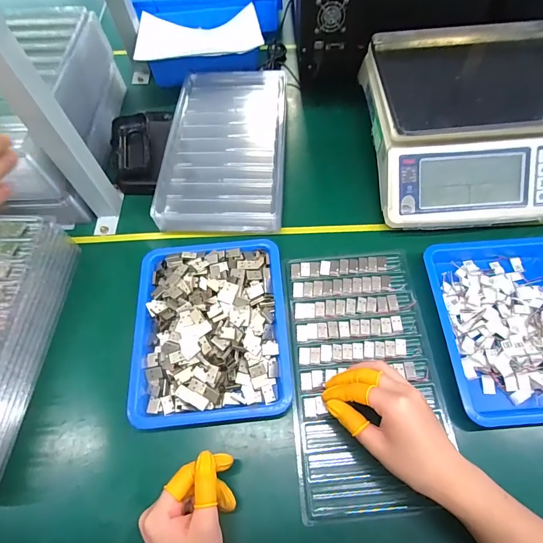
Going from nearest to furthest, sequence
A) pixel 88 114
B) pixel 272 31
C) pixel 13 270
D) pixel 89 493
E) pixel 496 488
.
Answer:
pixel 496 488 < pixel 89 493 < pixel 13 270 < pixel 88 114 < pixel 272 31

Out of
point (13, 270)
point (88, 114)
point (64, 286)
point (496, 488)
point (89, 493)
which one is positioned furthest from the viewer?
point (88, 114)

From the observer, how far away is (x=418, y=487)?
0.30m

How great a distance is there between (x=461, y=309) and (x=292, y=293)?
0.20 meters

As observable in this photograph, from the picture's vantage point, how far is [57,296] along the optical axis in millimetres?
475

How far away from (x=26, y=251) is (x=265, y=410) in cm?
33.2

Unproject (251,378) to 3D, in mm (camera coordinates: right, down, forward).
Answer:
(-21, 119, 403)

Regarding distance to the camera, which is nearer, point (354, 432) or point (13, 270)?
point (354, 432)

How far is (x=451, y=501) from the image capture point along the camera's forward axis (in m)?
0.29

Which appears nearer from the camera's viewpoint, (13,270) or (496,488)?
(496,488)

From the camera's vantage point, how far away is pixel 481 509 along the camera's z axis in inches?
11.14

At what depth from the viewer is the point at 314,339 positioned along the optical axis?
427 millimetres

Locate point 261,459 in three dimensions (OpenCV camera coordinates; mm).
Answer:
(-9, 197, 379)

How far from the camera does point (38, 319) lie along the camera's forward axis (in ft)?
1.47

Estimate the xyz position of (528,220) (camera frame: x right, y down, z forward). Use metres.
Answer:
(0.344, -0.067, 0.469)

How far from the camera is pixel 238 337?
0.41 metres

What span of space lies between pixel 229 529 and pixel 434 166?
464 millimetres

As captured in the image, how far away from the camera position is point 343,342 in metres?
0.42

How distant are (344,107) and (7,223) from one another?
0.52m

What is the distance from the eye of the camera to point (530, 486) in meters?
0.39

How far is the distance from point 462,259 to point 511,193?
0.350 feet

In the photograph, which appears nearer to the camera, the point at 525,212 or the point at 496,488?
the point at 496,488

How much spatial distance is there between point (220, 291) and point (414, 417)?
24.4cm
